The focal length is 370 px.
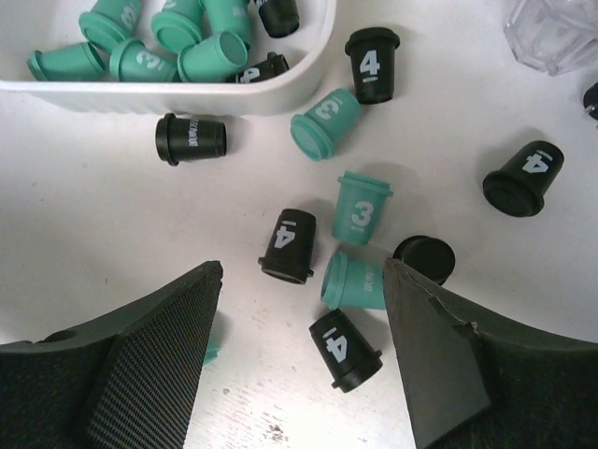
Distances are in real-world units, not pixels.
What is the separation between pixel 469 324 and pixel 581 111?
0.785 feet

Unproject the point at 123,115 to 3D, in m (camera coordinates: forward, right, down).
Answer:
(0.286, -0.140, -0.087)

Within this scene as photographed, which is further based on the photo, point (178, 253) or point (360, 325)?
point (178, 253)

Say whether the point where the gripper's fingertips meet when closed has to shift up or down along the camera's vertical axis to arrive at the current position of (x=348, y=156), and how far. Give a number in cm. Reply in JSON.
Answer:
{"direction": "up", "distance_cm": 6.7}

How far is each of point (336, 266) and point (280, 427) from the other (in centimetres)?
11.9

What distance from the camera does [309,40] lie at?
0.885ft

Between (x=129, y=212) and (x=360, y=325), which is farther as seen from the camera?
(x=129, y=212)

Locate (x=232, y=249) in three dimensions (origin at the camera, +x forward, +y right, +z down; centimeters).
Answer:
(26.3, -5.0, 1.6)

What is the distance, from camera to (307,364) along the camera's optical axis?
24.7 cm

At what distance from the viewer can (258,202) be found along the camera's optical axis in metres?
0.264

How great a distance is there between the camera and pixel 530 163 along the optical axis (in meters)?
0.217

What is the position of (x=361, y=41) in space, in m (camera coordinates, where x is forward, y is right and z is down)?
(0.237, 0.039, -0.120)

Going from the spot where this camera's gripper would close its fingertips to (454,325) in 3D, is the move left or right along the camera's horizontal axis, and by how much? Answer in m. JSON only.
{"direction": "right", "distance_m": 0.040}

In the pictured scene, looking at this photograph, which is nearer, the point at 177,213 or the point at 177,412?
the point at 177,412

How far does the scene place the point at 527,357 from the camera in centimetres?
5.5

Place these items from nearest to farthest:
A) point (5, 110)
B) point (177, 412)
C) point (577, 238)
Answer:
1. point (177, 412)
2. point (577, 238)
3. point (5, 110)

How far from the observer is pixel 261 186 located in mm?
265

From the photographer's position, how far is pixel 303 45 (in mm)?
270

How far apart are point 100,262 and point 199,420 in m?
0.136

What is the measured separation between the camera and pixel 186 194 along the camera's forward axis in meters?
0.272

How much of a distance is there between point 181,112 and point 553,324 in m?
0.288

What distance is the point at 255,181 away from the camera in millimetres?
266

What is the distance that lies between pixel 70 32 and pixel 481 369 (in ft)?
1.218

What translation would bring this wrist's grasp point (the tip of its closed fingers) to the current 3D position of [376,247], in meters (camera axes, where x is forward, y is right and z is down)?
(0.101, 0.056, -0.004)

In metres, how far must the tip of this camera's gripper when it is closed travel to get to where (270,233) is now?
0.113

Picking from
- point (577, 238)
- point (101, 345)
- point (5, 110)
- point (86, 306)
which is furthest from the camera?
point (5, 110)

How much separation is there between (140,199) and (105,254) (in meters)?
0.049
